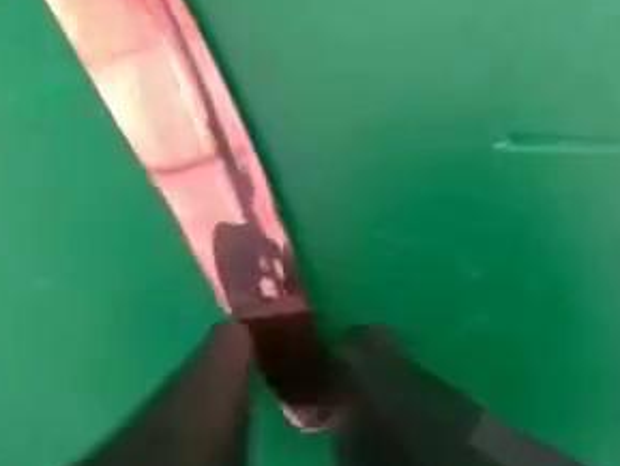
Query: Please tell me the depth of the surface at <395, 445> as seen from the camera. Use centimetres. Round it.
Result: 8
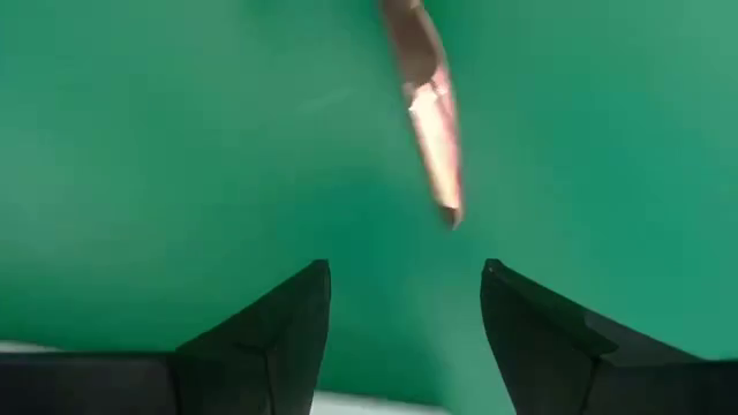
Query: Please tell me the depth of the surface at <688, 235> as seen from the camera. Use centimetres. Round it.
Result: 17
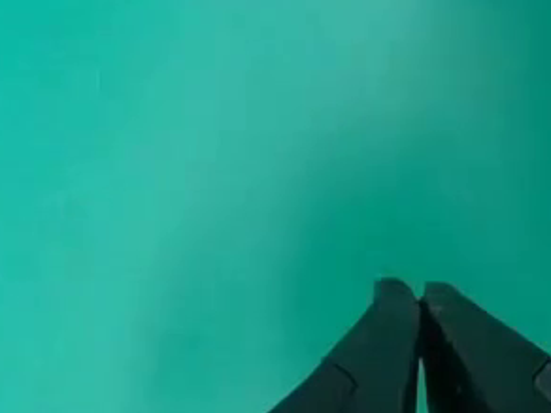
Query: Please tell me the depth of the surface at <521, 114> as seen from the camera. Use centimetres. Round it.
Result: 13
